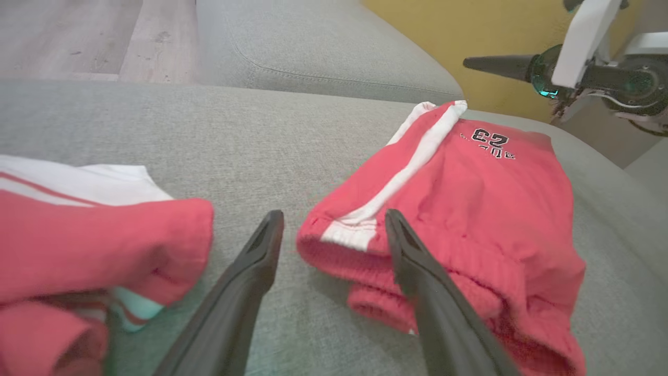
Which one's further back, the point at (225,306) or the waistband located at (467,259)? The waistband located at (467,259).
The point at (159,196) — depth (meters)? 0.124 meters.
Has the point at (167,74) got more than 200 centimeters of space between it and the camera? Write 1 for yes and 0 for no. 0
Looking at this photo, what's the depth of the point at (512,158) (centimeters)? 25.0 centimeters.
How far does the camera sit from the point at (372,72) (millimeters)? 480 millimeters.
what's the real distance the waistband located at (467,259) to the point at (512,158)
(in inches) 7.9 inches.
